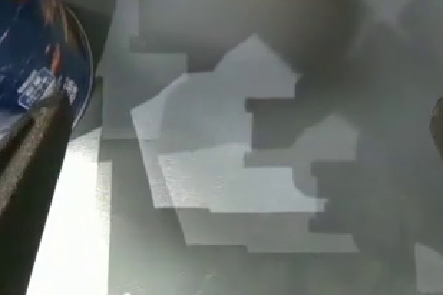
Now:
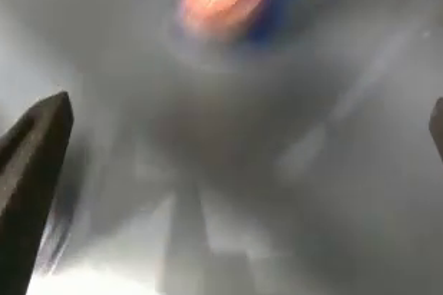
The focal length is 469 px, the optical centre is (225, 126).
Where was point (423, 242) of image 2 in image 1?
out of view
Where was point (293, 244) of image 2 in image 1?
[375, 106]
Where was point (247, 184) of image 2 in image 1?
[318, 22]
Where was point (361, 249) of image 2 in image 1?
out of view
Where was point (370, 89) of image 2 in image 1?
out of view
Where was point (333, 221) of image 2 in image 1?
[432, 81]
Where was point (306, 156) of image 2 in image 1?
out of view
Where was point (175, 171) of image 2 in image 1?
out of view
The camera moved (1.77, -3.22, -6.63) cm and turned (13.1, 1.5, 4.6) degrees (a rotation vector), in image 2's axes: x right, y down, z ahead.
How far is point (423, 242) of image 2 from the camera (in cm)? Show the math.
In image 1: out of view, so can't triangulate
Depth: about 24.4 cm
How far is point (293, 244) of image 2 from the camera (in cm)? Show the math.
In image 1: (375, 106)
Lens distortion: small
Corrected for the turn = (375, 106) rotated by (-13.1, -1.5, -4.6) degrees = (366, 202)
Parallax in x = 366 - 293 = 73 px
Pixels from centre = 366 - 225 = 141 px
Depth = (focal length * move right - pixels from centre * move ahead) / parallax = (469 * 1.77 - 141 * (-6.63)) / 73 = (830.13 - (-934.83)) / 73 = 1764.96 / 73 = 24.2 cm
